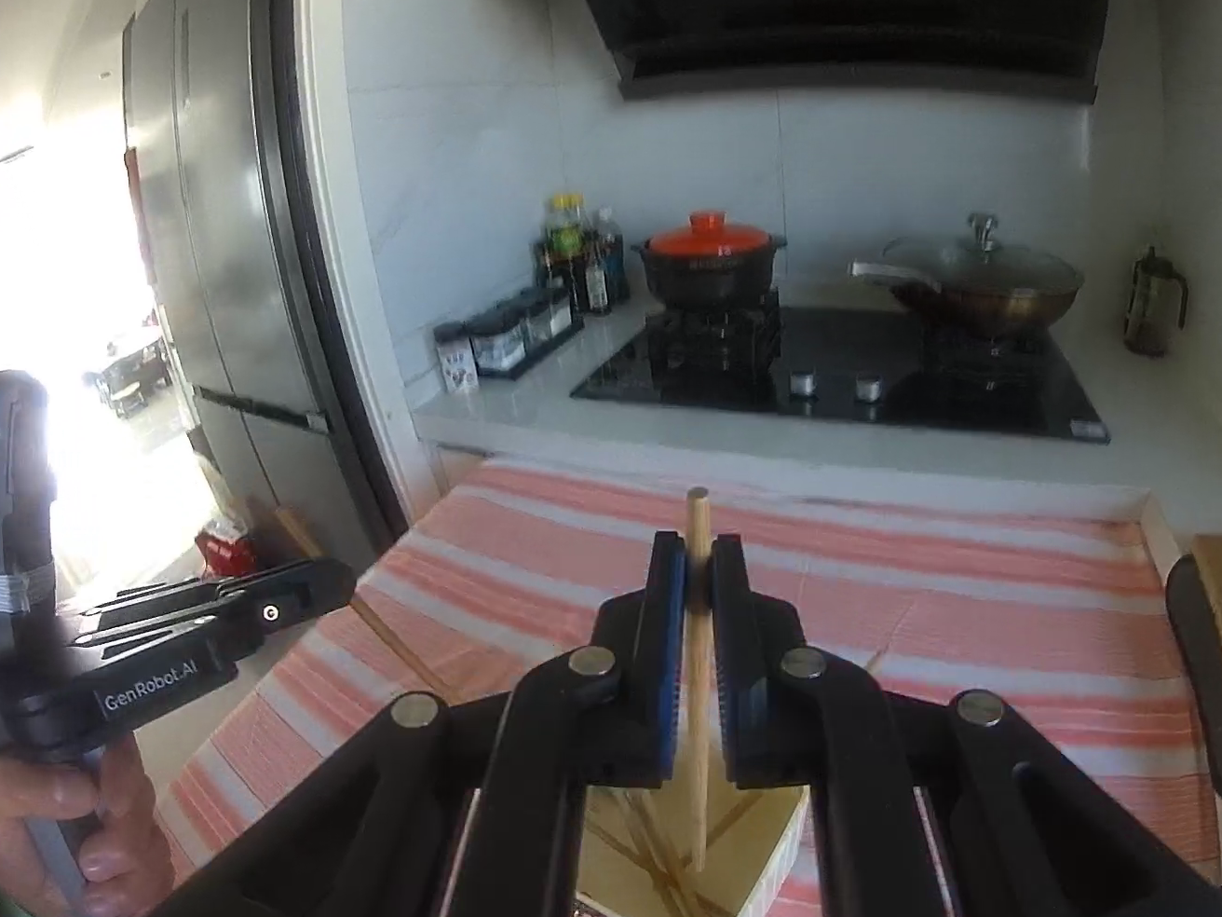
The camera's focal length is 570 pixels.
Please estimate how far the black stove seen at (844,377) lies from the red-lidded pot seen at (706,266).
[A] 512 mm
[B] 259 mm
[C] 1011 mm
B
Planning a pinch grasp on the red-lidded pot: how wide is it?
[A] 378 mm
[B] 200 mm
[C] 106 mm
B
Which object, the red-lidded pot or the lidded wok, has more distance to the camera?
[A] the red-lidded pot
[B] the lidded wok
A
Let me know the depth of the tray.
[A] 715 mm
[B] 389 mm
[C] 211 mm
C
